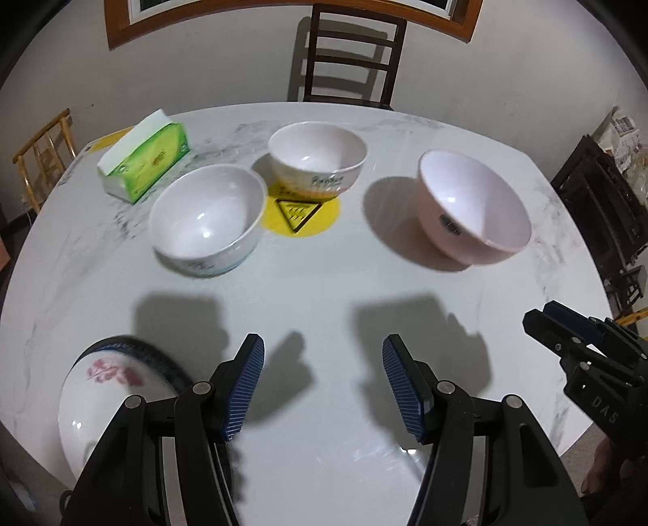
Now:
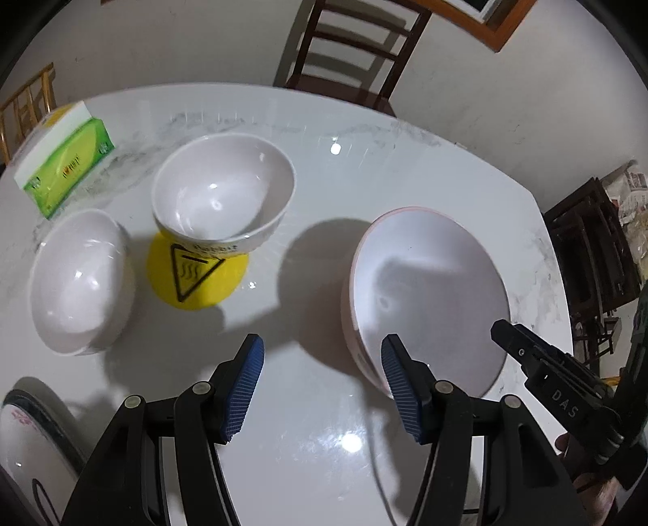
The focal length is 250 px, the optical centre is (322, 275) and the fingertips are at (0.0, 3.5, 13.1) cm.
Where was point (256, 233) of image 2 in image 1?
[353, 168]
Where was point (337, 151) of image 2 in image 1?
[372, 138]
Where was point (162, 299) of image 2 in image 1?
[278, 232]
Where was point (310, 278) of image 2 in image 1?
[386, 212]
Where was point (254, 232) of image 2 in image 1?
[351, 168]
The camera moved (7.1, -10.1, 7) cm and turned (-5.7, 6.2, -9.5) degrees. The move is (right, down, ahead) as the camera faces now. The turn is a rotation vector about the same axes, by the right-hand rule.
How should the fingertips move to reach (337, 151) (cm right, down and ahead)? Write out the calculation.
Same point in image 1: (372, 138)
Lens distortion: too large to triangulate
Depth ~ 29.8 cm
Right of the camera ~ 2.0 cm
Down from the camera ~ -16.2 cm
Offset = (right, down, depth) - fingertips = (2.0, -16.2, 29.8) - (0.0, 3.5, 13.1) = (2.0, -19.7, 16.7) cm
Would the fingertips close on that exact spot? no
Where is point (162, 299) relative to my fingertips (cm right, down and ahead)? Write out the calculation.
Same point in image 1: (278, 232)
Lens distortion: large, but it has little effect on this depth
With the camera's turn undone = (278, 232) rotated by (5.7, -6.2, 9.5) degrees = (258, 195)
Parallax in y = 195 - 299 = -104 px
Pixels from centre = 195 - 275 = -80 px
Depth = (focal length * move down - pixels from centre * move ahead) / parallax = (250 * (-10.1) - (-80) * 7) / (-104) = (-2525 - (-560)) / (-104) = -1965 / (-104) = 18.9 cm
Right of the camera ~ -14.4 cm
Down from the camera ~ 2.1 cm
Offset = (right, down, depth) - fingertips = (-14.4, 2.1, 18.9) - (0.0, 3.5, 13.1) = (-14.4, -1.4, 5.8) cm
Would the fingertips close on that exact spot? no
